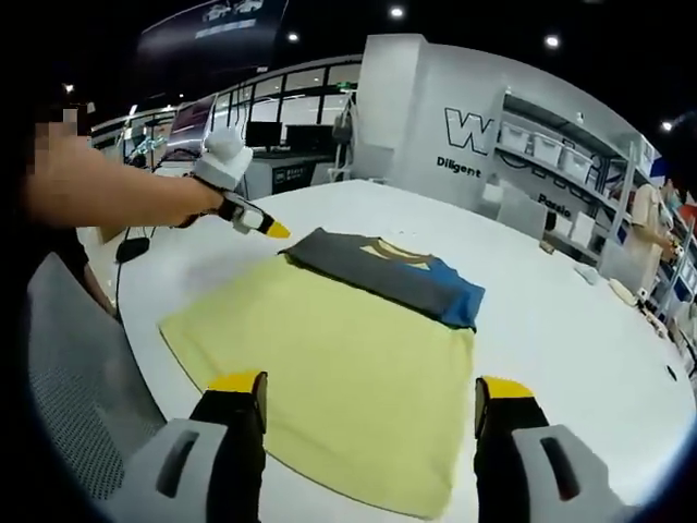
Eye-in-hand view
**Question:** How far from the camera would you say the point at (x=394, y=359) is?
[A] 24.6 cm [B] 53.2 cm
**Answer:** A

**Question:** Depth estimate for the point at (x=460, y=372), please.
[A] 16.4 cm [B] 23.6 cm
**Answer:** B

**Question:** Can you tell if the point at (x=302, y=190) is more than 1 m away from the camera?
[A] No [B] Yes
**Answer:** A

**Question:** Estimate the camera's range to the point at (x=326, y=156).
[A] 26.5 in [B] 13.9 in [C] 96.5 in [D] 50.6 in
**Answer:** C

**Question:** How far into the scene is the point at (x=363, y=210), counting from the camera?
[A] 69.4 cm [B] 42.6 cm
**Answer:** A

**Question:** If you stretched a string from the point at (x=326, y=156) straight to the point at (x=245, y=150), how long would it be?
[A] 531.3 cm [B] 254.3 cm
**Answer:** B

